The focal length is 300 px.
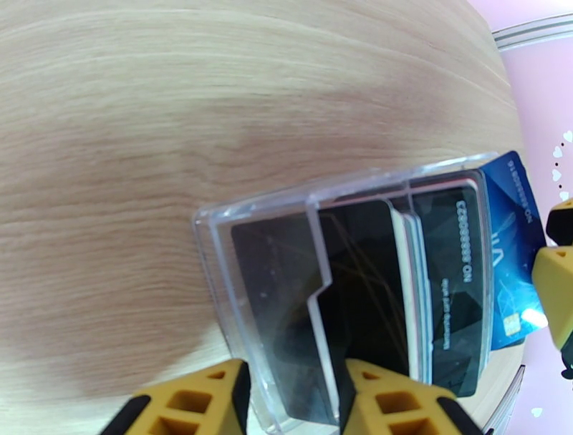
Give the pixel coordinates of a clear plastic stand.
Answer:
[272, 237]

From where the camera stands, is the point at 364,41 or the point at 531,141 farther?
the point at 531,141

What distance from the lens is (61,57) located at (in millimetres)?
71

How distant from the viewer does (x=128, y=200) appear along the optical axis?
0.294ft

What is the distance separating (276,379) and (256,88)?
0.119 meters

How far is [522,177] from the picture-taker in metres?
0.091

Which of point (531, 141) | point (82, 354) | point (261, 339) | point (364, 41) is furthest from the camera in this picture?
point (531, 141)

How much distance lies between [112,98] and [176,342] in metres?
0.090

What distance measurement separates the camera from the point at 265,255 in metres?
0.096

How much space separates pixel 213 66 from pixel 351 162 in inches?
3.07

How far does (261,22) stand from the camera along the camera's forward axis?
0.116m

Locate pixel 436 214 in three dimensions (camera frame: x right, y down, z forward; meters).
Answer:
(0.045, -0.003, 0.084)

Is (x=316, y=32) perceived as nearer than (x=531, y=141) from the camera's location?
Yes

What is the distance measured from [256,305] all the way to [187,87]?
84 mm

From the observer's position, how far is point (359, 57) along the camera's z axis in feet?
0.489

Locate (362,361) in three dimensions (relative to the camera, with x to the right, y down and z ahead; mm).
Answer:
(23, 43, 85)

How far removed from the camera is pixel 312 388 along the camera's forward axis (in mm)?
100

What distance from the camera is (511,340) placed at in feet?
0.335
